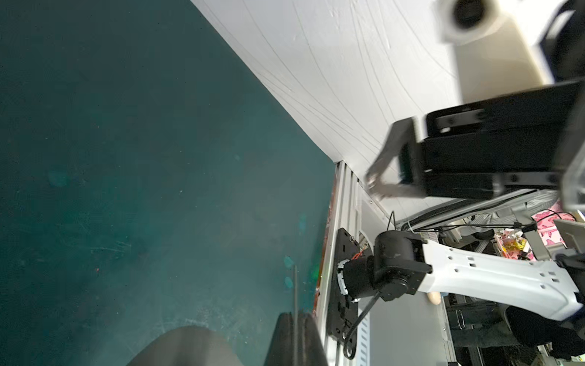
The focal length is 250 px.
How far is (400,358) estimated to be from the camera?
19.23 inches

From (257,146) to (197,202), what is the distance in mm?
161

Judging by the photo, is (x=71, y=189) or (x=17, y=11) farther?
(x=17, y=11)

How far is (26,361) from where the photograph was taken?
0.170 meters

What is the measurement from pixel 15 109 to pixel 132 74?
0.405ft

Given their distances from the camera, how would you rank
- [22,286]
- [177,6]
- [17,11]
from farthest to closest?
[177,6], [17,11], [22,286]

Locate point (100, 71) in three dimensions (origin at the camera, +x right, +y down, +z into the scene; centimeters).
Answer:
(-21.7, -11.7, 29.0)

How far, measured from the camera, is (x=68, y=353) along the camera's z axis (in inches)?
7.28

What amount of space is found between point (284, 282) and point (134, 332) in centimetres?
18.8

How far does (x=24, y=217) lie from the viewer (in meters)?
0.199

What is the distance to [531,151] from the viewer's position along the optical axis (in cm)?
16.1

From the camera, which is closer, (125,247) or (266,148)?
(125,247)

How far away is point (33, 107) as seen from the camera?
9.11 inches

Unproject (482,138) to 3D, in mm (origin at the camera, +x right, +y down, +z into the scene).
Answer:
(137, -30, 177)

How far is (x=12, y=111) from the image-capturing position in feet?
0.722

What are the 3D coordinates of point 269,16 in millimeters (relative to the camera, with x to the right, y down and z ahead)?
(-45, -305, 496)

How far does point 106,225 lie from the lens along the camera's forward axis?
0.768 feet

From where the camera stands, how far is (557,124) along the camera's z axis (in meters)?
0.147

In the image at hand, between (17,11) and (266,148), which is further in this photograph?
(266,148)

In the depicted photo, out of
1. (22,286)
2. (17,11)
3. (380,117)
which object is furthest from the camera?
(380,117)

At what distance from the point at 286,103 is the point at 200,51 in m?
0.204

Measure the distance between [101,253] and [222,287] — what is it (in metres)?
0.123

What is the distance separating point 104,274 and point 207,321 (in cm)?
10.6
